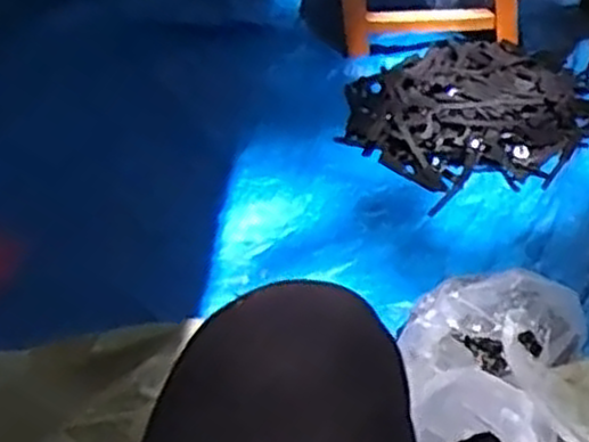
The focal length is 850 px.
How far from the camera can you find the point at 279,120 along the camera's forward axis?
1.561m

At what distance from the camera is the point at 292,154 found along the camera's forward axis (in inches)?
55.49

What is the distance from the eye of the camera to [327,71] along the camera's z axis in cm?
153.5

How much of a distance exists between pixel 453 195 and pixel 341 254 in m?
0.197

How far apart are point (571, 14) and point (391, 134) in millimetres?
516

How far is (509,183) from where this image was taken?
125.1 cm

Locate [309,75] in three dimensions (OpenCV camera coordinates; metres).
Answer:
(0.028, -0.256, 1.547)

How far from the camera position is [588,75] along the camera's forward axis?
4.639 feet

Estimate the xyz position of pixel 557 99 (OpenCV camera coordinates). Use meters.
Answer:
(0.422, -0.194, 1.344)

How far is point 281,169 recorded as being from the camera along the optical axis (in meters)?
1.382

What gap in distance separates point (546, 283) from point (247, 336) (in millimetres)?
515

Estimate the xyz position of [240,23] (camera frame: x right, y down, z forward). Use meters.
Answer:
(-0.098, -0.382, 1.715)

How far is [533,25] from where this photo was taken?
1543 mm

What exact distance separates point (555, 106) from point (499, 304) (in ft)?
1.725

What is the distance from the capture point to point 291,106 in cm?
155.6

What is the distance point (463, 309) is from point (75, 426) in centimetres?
38.7

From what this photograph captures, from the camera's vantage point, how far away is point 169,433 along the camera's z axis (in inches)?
20.66
